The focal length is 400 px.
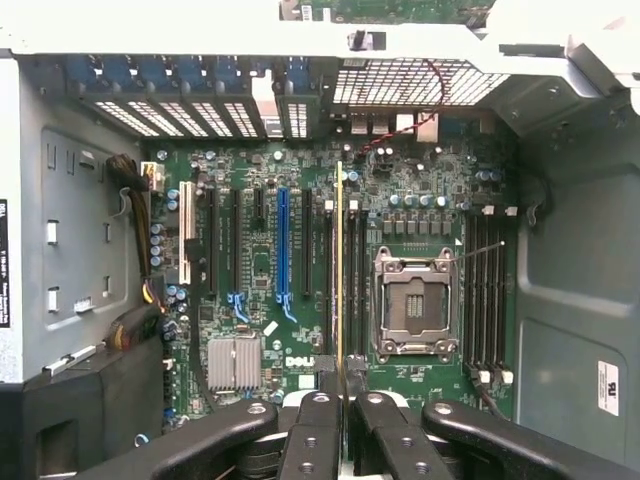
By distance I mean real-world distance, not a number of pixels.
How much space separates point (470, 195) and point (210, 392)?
28.5cm

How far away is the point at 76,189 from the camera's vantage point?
243 mm

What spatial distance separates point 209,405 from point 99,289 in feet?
0.460

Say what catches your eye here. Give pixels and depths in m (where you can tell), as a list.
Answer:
- ram [340,260]
- processor socket [412,305]: 0.344 m

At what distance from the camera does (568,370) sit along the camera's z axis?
0.282 m

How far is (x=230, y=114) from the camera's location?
10.64 inches

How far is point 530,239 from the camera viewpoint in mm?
338

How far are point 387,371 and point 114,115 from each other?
295 millimetres

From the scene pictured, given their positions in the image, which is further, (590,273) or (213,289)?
(213,289)

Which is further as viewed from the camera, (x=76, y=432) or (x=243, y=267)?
(x=243, y=267)

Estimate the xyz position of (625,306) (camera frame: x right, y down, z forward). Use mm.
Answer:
(183, 37, 232)

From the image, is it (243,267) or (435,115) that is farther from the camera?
(243,267)

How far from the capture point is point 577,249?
278 mm

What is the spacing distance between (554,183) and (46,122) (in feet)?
1.128

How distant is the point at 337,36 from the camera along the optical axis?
0.192m

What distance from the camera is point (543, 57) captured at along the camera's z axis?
8.42 inches

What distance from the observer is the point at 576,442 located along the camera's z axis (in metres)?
0.273

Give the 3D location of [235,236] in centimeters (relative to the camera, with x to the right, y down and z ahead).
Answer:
(-7.0, -0.7, 33.2)
